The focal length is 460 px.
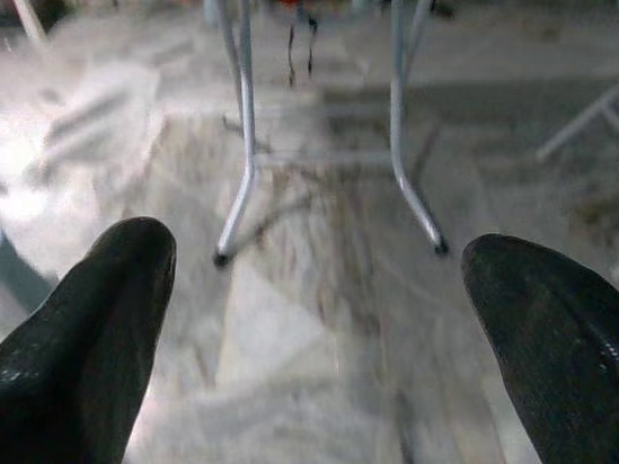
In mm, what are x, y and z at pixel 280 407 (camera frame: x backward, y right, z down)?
(-806, -52, 309)

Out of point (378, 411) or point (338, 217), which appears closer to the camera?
point (378, 411)

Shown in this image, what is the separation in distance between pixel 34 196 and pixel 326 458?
989 mm

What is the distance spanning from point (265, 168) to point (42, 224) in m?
0.585

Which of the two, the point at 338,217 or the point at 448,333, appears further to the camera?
the point at 338,217

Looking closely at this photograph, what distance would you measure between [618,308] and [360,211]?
1073mm

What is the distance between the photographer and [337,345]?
2.902 feet

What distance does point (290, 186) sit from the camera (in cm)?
120.2

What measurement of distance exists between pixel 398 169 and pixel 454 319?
0.355 m

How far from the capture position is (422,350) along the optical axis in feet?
2.879

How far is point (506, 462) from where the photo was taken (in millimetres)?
746

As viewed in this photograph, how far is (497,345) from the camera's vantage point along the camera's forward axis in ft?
0.297

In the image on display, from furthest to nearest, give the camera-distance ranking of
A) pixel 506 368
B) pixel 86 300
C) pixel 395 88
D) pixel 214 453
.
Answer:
pixel 395 88, pixel 214 453, pixel 506 368, pixel 86 300

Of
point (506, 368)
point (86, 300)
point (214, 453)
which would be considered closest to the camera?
point (86, 300)

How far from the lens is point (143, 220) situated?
0.317 ft

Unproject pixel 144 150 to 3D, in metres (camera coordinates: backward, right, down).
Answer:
(-1.317, -0.484, -0.241)

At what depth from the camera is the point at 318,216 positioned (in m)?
1.121

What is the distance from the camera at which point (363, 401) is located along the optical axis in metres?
0.812

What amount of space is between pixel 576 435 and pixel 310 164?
1.214 meters

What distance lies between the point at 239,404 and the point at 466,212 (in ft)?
2.266

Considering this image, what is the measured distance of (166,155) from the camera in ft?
4.248

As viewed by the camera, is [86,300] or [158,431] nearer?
[86,300]

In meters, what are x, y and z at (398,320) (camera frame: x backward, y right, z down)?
(-0.920, 0.177, 0.176)
